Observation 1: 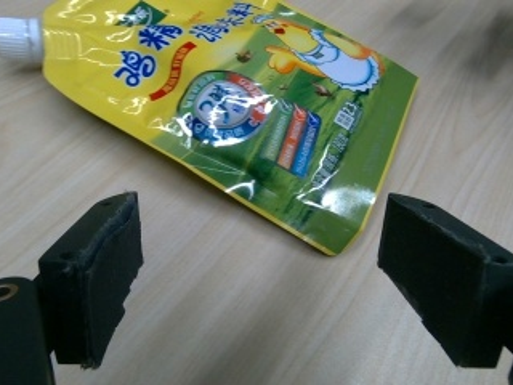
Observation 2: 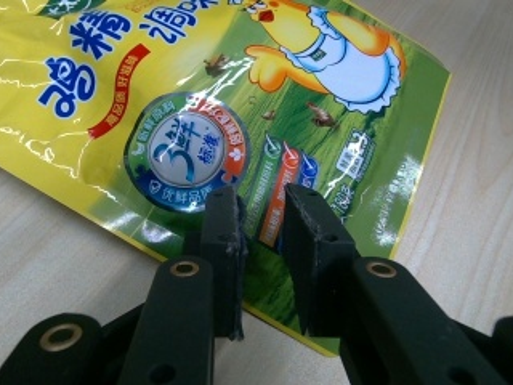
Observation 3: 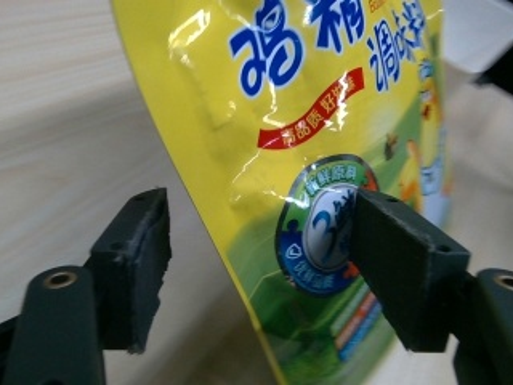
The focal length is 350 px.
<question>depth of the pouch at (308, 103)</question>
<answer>3.6 inches</answer>
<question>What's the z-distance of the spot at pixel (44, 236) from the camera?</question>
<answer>5.6 inches</answer>
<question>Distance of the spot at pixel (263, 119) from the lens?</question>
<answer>3.3 inches</answer>
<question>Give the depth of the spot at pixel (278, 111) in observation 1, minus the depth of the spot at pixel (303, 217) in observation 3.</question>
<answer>2.4 inches</answer>
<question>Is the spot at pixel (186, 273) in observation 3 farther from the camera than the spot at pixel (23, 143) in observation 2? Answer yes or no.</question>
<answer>Yes</answer>
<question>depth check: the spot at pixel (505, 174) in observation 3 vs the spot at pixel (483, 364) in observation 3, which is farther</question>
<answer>The spot at pixel (505, 174) in observation 3</answer>
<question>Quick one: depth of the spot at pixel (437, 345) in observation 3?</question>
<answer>3.1 inches</answer>
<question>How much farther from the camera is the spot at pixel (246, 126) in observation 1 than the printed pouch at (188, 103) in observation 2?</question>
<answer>1.4 inches</answer>
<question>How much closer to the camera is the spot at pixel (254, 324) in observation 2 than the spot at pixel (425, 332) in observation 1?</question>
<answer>0.9 inches</answer>
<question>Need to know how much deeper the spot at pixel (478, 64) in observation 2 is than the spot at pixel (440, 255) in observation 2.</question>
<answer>2.2 inches</answer>
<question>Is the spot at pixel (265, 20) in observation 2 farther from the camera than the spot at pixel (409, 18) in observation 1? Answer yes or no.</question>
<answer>No</answer>
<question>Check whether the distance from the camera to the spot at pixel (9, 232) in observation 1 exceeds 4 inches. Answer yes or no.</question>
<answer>Yes</answer>
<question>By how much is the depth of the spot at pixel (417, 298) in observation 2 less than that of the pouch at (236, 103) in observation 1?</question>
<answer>3.9 inches</answer>
